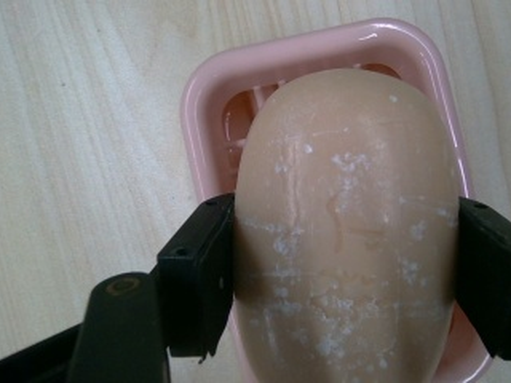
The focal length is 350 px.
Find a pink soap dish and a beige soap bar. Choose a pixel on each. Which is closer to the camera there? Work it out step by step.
Pink soap dish: at (380, 45), depth ~ 10.3 cm
Beige soap bar: at (347, 189), depth ~ 7.2 cm
Comparison: 7.2 < 10.3
Answer: beige soap bar
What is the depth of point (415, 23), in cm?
13.6
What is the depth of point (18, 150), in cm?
13.4
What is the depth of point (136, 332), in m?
0.054
